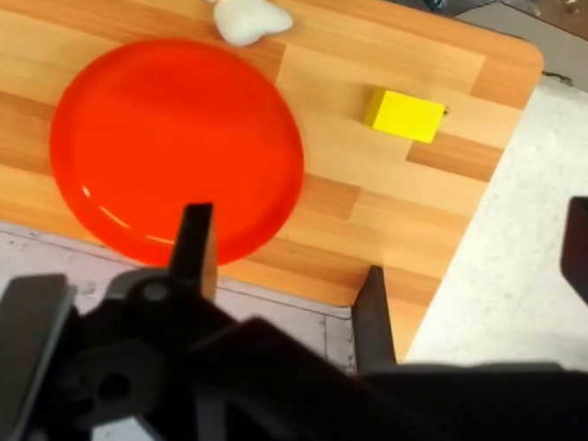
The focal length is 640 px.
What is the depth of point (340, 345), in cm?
48.9
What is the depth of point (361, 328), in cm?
49.2
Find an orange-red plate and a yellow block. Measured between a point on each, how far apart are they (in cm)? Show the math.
Orange-red plate: at (178, 143), depth ≈ 47.9 cm
Yellow block: at (405, 115), depth ≈ 43.8 cm
Difference in the image plane ≈ 16.2 cm
Depth difference = 47.9 - 43.8 = 4.1 cm
Straight-line distance = √(difference in the image plane² + depth difference²) = √(16.2² + 4.1²) = 16.7 cm
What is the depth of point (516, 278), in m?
1.103
